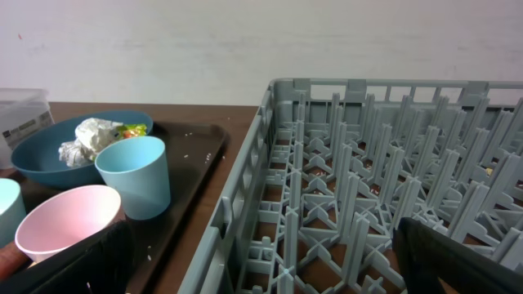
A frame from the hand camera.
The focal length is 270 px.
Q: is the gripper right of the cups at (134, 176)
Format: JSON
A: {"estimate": true}
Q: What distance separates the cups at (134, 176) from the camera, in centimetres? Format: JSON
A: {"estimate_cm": 28.0}
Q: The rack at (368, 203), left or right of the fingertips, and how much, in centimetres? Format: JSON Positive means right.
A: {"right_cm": 13.1}
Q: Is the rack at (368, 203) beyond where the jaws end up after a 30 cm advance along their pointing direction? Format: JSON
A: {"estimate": false}
